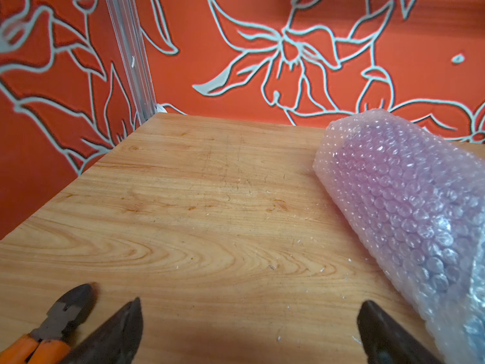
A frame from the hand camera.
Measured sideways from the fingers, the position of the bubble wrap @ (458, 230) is 0.139 m to the right.
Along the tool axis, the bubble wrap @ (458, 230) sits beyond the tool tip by 0.056 m.
